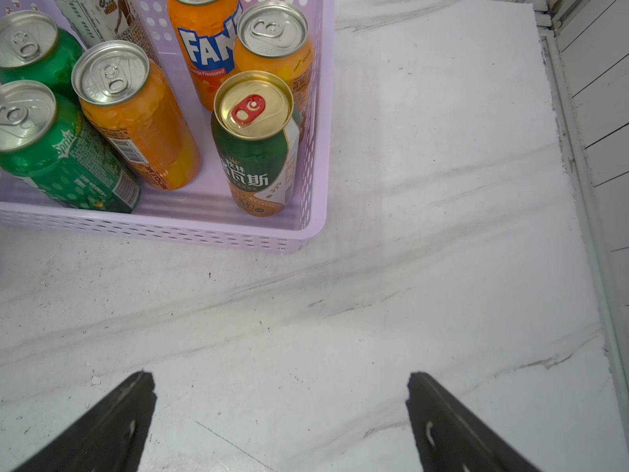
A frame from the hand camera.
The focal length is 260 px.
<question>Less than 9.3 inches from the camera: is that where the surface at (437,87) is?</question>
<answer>No</answer>
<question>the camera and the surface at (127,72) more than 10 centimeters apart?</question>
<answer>Yes</answer>
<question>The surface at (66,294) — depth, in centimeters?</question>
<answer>22.6</answer>
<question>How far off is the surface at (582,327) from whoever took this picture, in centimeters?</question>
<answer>28.6</answer>
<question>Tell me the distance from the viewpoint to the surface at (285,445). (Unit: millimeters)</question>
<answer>219</answer>
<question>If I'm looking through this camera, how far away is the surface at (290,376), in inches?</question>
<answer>9.2</answer>
